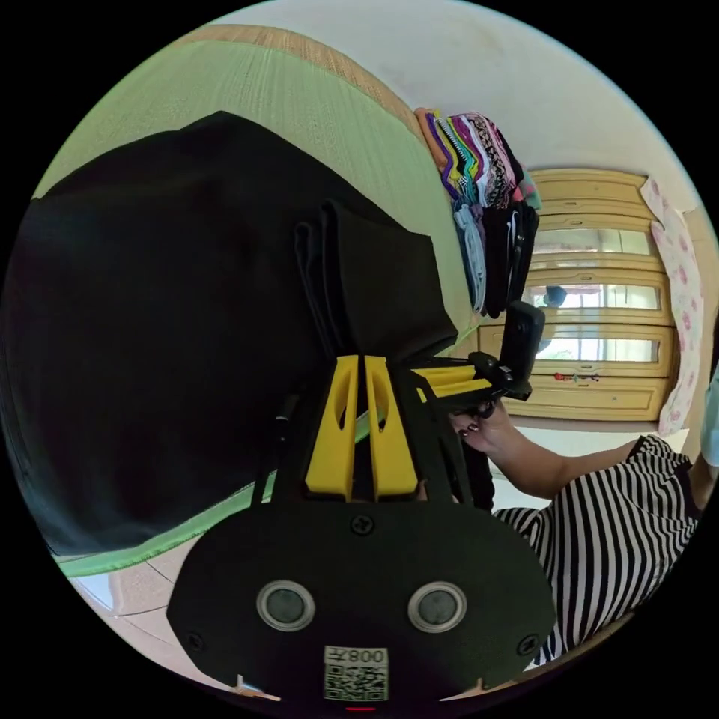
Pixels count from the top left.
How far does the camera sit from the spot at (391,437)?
It's 3.0 in away.
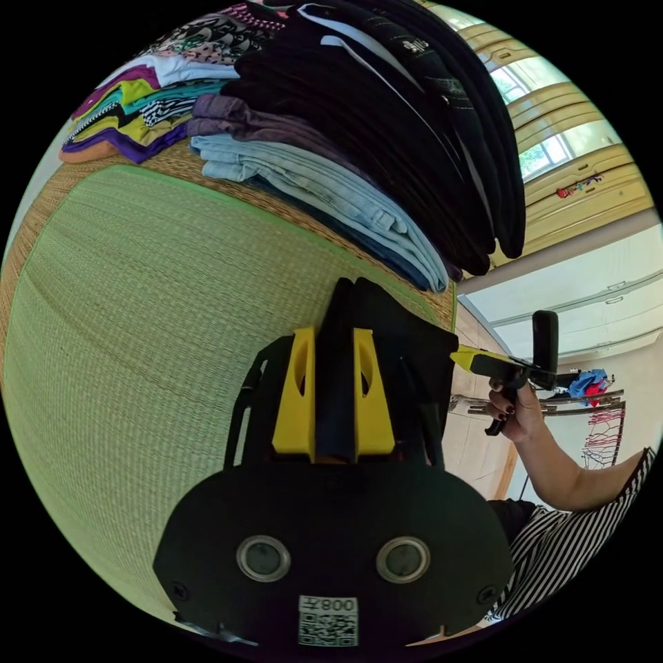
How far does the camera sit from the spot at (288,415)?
It's 2.9 in away.
